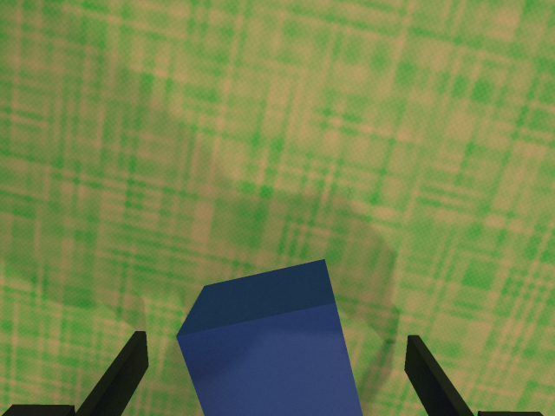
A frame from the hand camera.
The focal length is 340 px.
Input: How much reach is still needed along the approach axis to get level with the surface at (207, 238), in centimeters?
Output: 1.1 centimeters.
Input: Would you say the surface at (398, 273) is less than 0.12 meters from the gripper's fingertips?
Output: Yep.
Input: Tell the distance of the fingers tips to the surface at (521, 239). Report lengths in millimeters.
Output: 93 millimeters.
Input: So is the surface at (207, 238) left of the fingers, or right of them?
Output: Left.
